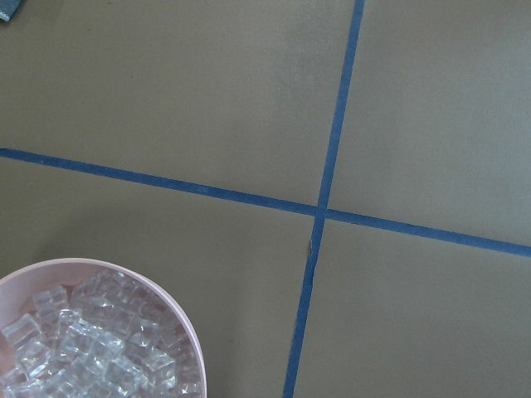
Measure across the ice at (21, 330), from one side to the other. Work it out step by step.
Real size ~ 2.1 cm
Edge pixels: (15, 321), (28, 340)
Size in the image = sqrt((28 - 15)**2 + (340 - 321)**2) = 23 px
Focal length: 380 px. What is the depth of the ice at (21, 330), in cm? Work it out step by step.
Distance = focal length * real size / size in the image = 380 * 2.1 / 23 = 34.7 cm
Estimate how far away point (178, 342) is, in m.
0.320
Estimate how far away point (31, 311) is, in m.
0.334
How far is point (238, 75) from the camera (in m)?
0.401
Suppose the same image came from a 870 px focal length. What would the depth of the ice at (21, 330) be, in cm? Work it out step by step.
Distance = focal length * real size / size in the image = 870 * 2.1 / 23 = 79.4 cm
